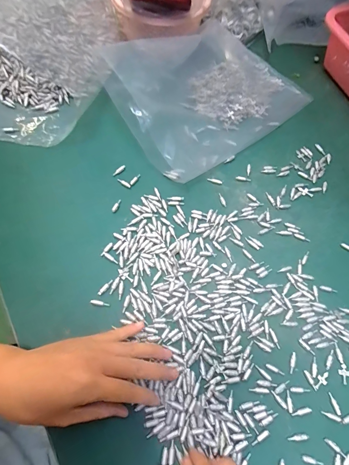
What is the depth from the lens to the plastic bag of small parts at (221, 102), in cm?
44.9
